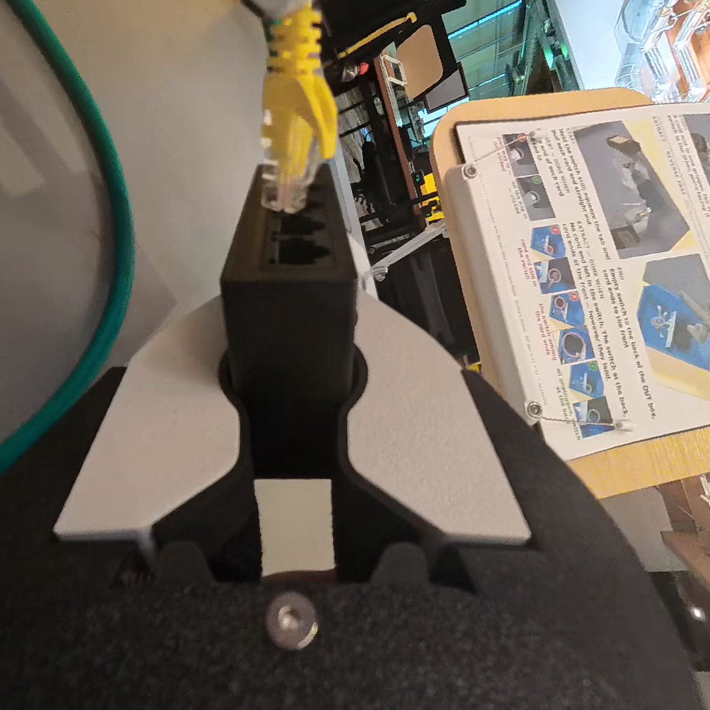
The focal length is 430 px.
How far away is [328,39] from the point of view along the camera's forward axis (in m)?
1.009

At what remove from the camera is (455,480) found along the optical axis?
7.5 cm

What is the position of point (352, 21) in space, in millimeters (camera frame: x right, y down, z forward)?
(-12, -902, 1092)

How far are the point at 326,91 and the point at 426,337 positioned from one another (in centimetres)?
5.9

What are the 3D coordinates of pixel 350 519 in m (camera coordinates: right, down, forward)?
(-0.002, 0.028, 0.077)

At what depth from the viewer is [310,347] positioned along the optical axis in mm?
78

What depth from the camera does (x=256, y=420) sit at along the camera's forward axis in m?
0.087

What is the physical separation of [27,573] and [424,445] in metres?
0.063

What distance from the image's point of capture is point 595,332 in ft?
1.229

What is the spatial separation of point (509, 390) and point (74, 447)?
31.7cm

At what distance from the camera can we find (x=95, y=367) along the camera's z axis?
11.4cm

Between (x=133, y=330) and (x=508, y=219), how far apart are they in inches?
12.61

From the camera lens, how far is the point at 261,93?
12.44 inches

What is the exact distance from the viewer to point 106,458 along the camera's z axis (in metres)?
0.069

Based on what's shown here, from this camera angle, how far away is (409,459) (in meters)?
0.077

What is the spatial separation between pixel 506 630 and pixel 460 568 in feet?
0.038

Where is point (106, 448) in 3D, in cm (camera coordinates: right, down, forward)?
(-4.4, 1.6, 7.0)
